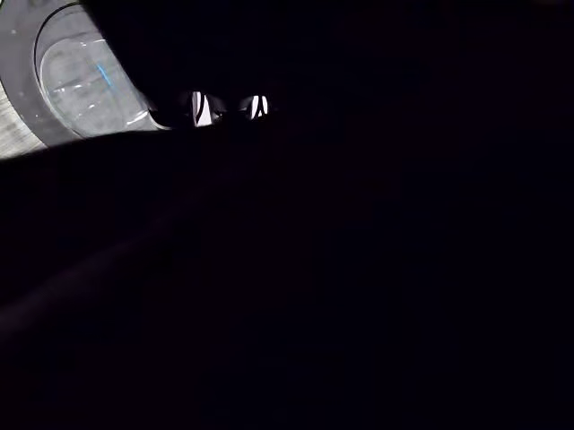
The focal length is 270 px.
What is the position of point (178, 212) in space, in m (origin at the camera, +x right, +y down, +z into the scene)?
(-0.031, -0.003, 0.073)

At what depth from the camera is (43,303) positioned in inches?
2.34

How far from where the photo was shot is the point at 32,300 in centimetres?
6.0

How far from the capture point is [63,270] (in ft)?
0.211

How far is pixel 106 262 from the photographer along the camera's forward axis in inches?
2.57

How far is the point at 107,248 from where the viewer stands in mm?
68

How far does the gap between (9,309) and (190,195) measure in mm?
46

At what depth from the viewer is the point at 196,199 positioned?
0.076 m

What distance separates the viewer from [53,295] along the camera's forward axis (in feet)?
0.199

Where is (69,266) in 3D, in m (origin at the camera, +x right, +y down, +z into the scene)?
(-0.054, 0.010, 0.065)

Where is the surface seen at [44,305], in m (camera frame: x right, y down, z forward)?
(-0.055, 0.018, 0.059)

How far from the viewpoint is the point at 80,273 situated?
0.064m

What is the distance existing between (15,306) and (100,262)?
1.8 centimetres

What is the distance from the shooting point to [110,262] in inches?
2.56
